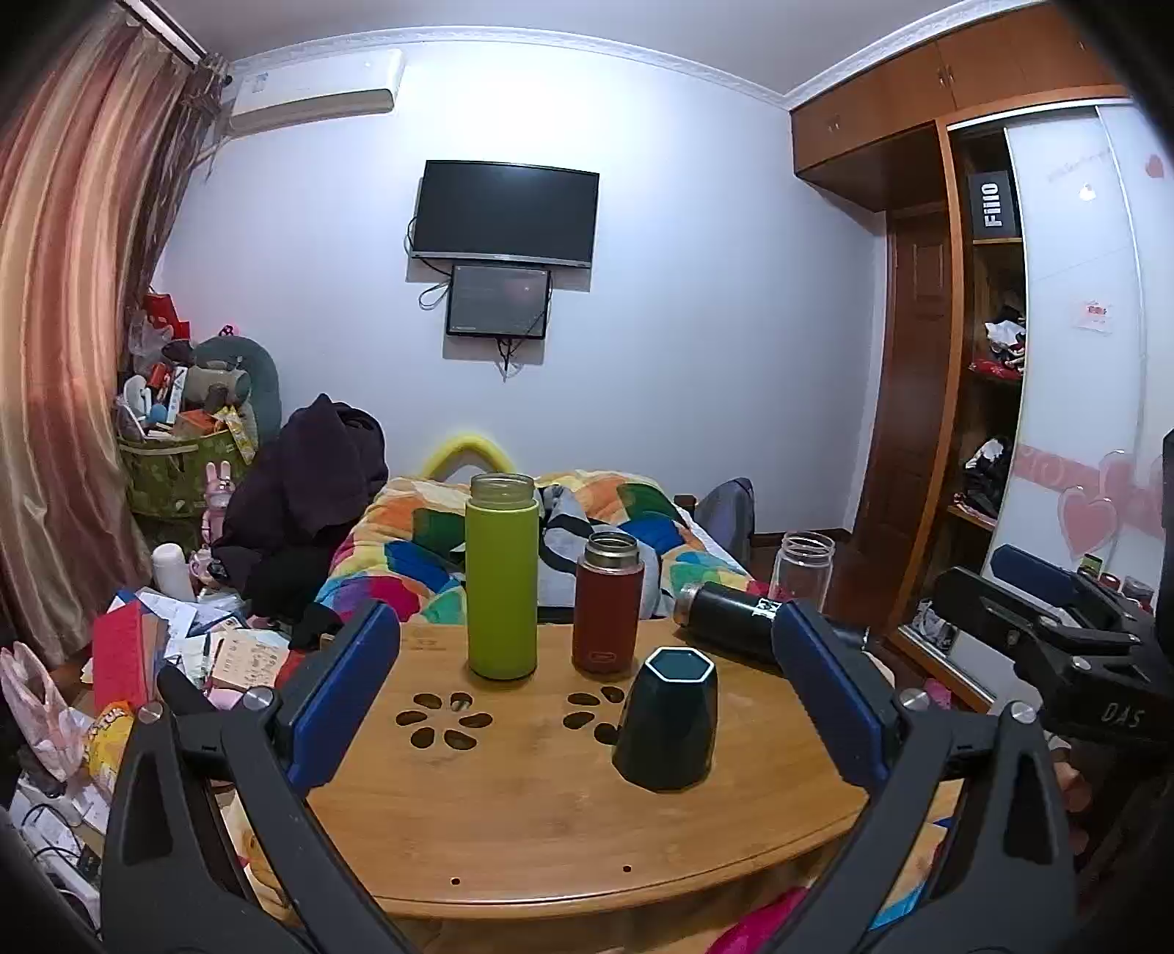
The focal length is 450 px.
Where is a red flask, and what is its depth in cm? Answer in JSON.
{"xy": [607, 602], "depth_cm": 38.0}
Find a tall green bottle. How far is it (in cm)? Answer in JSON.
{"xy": [501, 577], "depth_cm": 35.6}
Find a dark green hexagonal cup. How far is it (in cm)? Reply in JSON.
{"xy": [666, 722], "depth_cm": 24.9}
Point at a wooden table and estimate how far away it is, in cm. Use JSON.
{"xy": [513, 807], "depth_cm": 23.2}
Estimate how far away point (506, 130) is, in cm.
151.4
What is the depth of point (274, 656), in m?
0.57
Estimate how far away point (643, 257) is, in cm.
180.5
